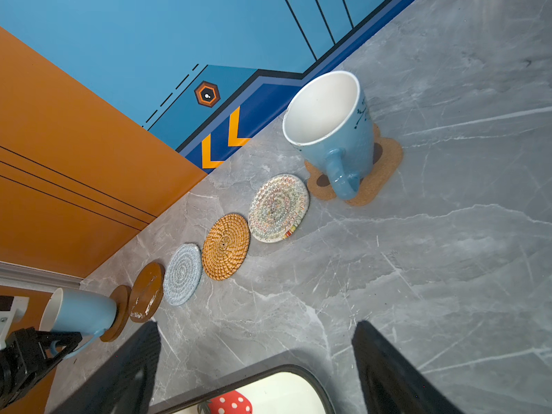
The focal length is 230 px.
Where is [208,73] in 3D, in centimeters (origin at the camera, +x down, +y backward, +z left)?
(-21.9, -39.4, 11.9)

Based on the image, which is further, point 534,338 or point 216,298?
point 216,298

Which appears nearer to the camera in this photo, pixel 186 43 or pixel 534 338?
pixel 534 338

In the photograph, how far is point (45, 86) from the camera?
1.118 feet

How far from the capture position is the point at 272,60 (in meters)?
0.41

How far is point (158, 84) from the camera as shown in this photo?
383mm

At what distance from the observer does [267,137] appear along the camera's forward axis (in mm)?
445

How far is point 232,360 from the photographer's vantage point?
0.30 meters

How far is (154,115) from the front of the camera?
16.50 inches

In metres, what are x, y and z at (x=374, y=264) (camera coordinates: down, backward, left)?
(0.056, -0.255, -0.102)

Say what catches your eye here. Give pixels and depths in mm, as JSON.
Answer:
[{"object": "gripped blue mug", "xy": [81, 311], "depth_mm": 417}, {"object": "brown disc", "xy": [122, 304], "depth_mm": 484}]

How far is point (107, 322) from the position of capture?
1.502ft

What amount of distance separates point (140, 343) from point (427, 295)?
23.3 centimetres

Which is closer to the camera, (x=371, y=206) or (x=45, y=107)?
(x=371, y=206)

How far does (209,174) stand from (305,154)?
0.33 metres

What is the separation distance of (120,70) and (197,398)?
46.3 centimetres

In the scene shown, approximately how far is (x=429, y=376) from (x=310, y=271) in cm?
13.3

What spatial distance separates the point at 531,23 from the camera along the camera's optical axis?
0.861 ft
